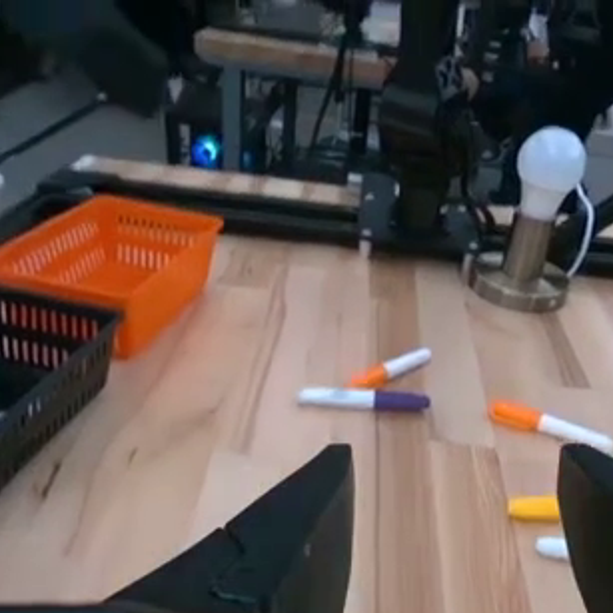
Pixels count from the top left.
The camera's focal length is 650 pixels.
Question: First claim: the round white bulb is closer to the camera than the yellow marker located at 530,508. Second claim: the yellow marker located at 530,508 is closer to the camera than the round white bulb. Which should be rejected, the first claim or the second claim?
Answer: The first claim.

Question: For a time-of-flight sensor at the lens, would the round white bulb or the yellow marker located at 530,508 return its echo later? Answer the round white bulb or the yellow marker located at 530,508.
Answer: The round white bulb.

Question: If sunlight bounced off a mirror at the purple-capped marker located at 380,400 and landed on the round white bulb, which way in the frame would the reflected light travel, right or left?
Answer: Right.

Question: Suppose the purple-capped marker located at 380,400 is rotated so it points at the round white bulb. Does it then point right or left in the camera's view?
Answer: Right.

